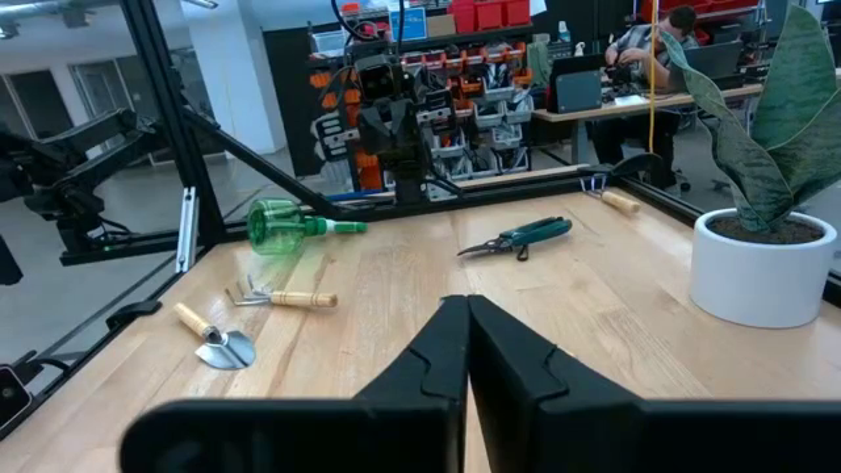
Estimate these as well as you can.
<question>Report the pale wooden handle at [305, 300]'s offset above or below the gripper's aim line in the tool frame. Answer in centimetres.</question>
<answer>It's 18 cm down in the gripper's frame.</answer>
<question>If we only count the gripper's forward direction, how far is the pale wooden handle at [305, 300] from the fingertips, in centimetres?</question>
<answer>Close to 34 cm.</answer>
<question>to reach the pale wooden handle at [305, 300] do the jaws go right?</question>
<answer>no</answer>
